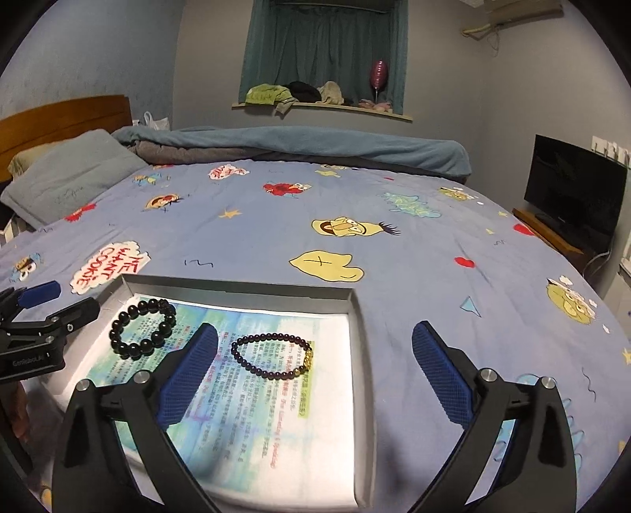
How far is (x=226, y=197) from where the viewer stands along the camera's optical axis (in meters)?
0.585

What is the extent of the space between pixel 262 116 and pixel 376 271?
2.097 meters

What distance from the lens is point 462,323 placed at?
234mm

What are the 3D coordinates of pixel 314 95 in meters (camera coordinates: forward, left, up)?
(1.881, -0.016, 1.507)

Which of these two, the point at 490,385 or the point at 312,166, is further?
the point at 312,166

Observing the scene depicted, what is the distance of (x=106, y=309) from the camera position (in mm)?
214

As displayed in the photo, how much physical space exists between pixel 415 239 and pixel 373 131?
1909 mm

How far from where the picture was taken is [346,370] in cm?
18.9

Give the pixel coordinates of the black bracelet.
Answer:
(143, 328)

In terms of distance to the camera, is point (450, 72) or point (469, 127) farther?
point (469, 127)

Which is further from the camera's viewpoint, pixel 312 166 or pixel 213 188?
pixel 312 166

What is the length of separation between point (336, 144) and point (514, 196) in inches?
52.30

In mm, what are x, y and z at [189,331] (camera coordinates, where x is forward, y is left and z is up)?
(220, 127, -75)

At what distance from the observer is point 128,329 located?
8.26 inches

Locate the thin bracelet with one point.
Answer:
(273, 355)

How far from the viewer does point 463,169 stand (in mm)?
897

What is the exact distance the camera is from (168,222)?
0.448 metres

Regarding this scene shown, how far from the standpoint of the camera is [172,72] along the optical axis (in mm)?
1532

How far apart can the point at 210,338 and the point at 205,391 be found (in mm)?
108
